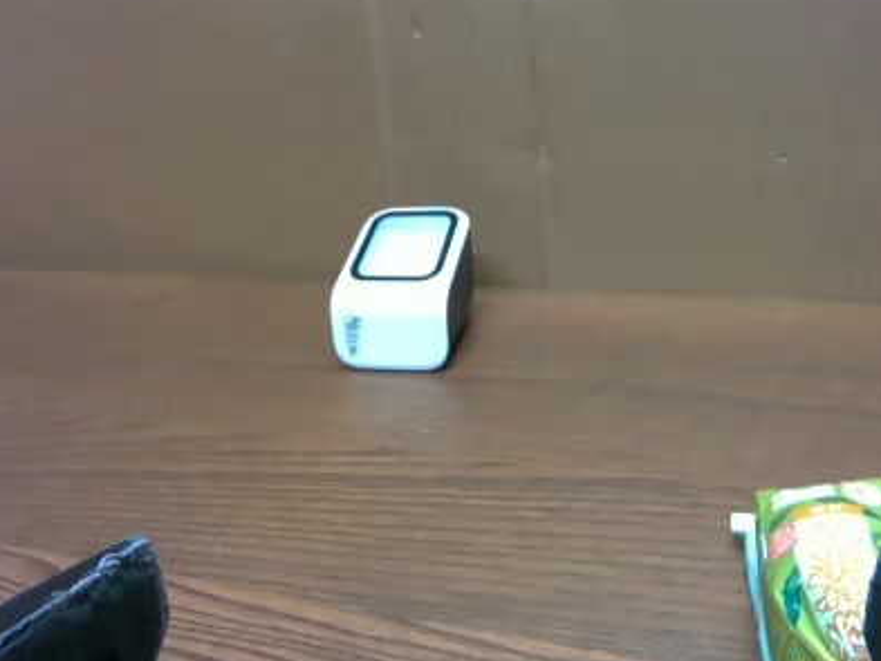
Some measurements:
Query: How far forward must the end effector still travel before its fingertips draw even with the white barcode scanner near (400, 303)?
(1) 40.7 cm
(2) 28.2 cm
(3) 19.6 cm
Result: (1) 40.7 cm
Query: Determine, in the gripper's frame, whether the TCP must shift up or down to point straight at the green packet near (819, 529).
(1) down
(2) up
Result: (1) down
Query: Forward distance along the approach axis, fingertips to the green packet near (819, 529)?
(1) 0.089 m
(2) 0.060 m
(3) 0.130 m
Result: (3) 0.130 m
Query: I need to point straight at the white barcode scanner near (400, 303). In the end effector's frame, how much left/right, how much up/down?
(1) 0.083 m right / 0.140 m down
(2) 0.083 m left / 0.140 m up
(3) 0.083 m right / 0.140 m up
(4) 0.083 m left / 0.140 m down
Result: (4) 0.083 m left / 0.140 m down
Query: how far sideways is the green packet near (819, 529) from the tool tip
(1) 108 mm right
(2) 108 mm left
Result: (1) 108 mm right
